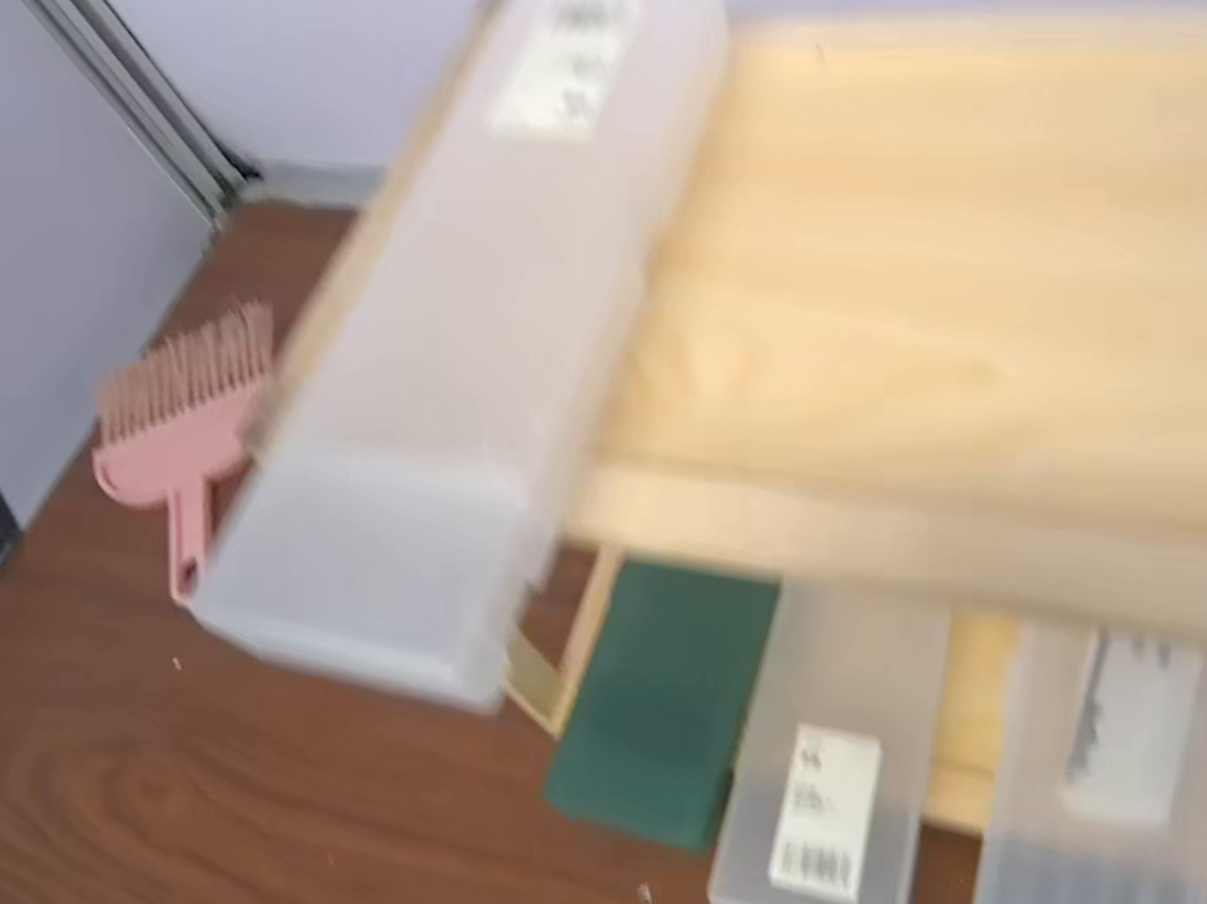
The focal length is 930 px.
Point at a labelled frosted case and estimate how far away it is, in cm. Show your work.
Pixel: (842, 724)
Opposite edges: (736, 753), (926, 784)
Size in the image = √((926 − 736)² + (784 − 753)²) = 193 px
True size ≈ 7.5 cm
Depth = focal length × true size / size in the image = 930 × 7.5 / 193 = 36.1 cm
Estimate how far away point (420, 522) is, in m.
0.225
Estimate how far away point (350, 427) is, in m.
0.245
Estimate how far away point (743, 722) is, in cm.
39.1
